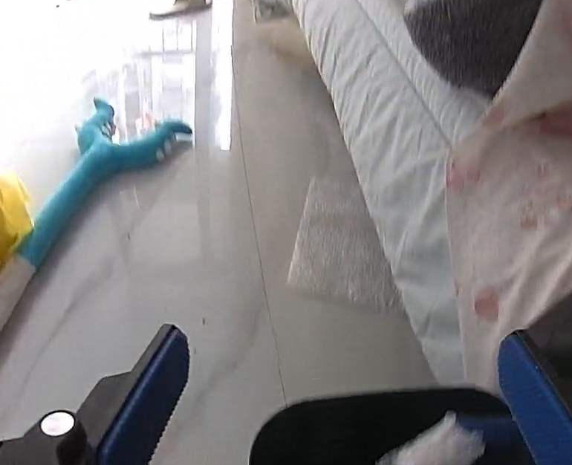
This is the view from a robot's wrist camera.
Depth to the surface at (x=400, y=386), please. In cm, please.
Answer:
62.7 cm.
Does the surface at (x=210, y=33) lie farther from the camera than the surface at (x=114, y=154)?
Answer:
Yes
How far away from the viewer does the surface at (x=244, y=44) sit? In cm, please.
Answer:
Roughly 134.6 cm.
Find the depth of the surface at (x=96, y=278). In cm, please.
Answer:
The surface at (x=96, y=278) sits about 70.7 cm away.
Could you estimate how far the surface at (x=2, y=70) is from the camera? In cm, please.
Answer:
Roughly 108.8 cm.
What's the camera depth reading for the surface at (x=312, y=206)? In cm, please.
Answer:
87.0 cm, roughly.
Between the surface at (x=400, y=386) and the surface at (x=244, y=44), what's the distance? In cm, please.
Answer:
Somewhere around 112.6 cm.
